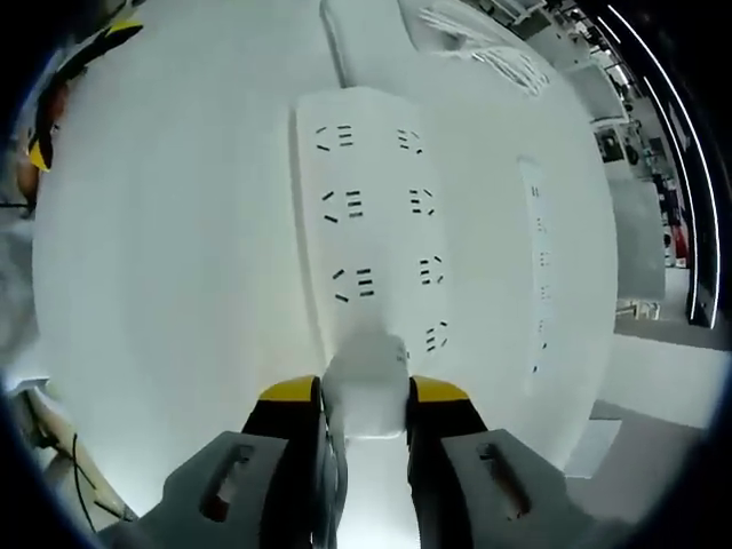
What distance is there between the long white plastic power strip at (376, 206) and the spot at pixel (388, 370)?

88 mm

What distance is there between the white desk at (172, 286) and the small white boxy charger at (367, 389)?

143 mm

What distance is there between the spot at pixel (363, 459) and the spot at pixel (448, 101)?

358 mm

